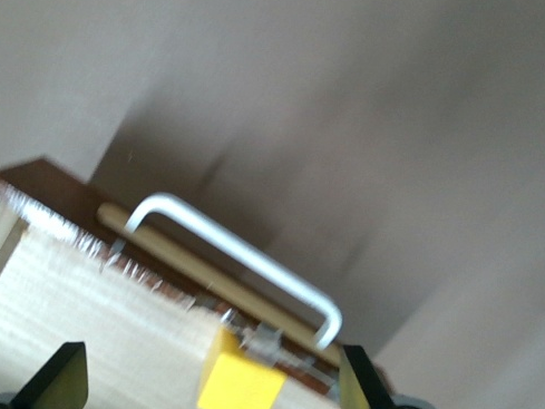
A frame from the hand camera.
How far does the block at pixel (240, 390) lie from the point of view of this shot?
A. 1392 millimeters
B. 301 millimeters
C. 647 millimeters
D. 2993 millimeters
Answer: B
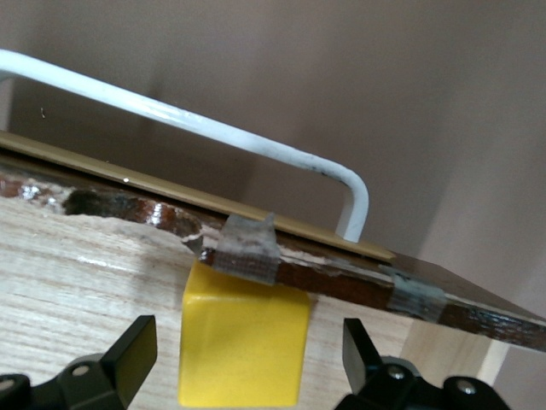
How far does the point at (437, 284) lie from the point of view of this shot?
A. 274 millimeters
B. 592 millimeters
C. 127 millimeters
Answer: C
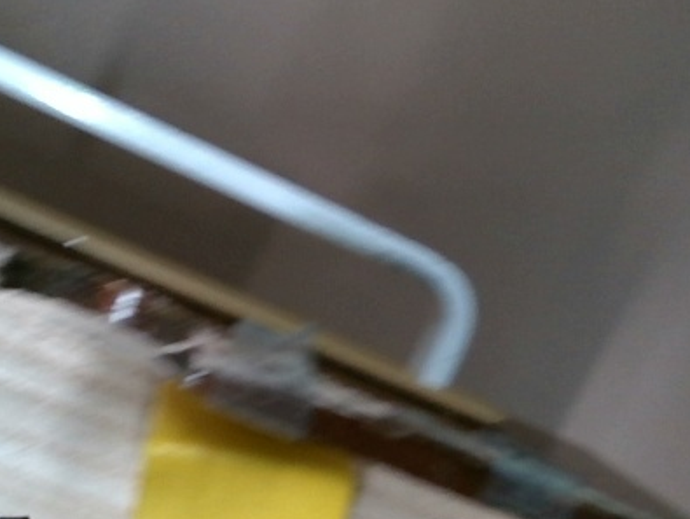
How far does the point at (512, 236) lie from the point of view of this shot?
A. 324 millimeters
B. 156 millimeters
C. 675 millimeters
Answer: A
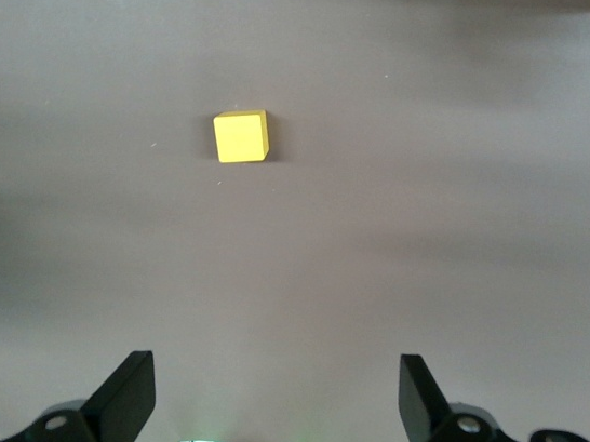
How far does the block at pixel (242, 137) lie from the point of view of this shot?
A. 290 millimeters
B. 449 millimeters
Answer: B
